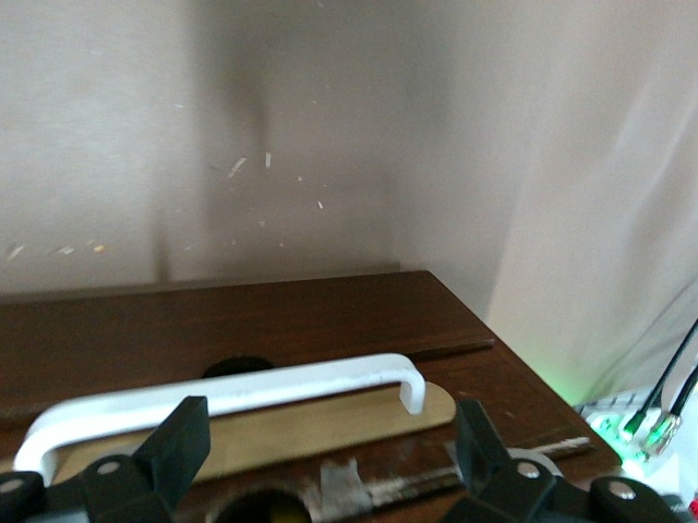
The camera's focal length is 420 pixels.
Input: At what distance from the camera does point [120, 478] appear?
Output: 10.4 cm.
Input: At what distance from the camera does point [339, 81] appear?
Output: 27.8 cm.
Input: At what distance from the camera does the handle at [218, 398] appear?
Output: 17.0 cm.
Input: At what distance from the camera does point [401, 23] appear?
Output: 27.5 cm.
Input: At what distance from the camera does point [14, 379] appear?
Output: 20.8 cm.
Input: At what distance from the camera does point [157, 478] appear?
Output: 10.9 cm.
